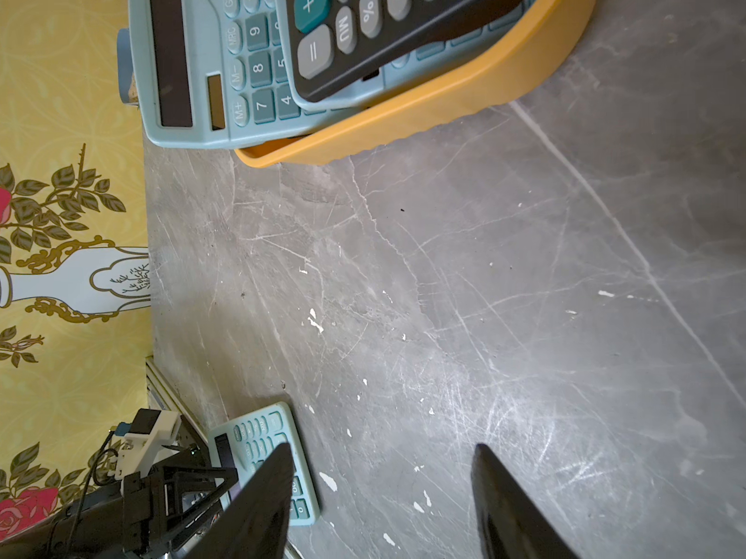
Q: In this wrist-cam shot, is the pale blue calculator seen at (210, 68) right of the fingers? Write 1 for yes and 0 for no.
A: 0
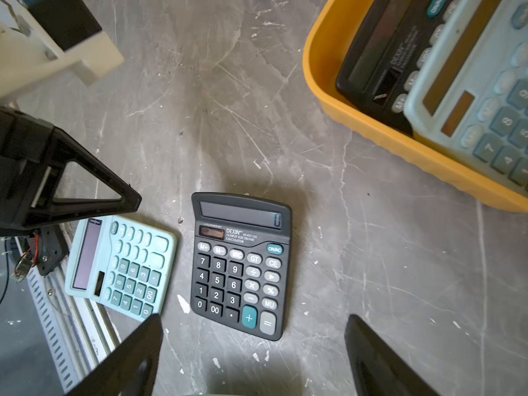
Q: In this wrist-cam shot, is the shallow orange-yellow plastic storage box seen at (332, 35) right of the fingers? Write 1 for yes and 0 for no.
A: 1
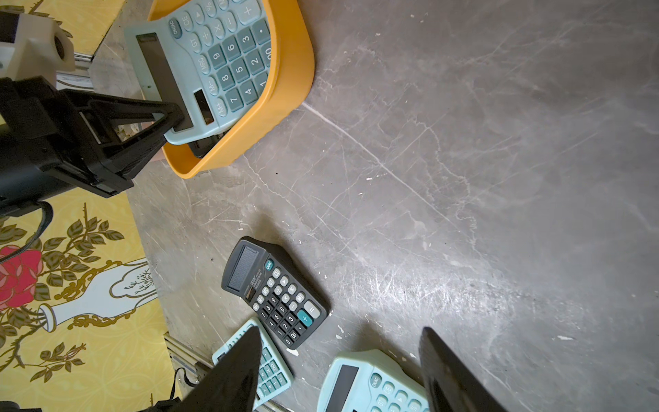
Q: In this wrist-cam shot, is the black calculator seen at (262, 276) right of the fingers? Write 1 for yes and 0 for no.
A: 0
